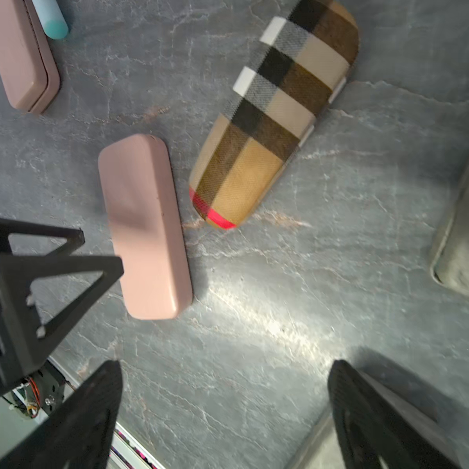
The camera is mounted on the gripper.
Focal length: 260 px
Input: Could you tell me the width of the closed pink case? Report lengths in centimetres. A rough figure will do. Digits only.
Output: 7
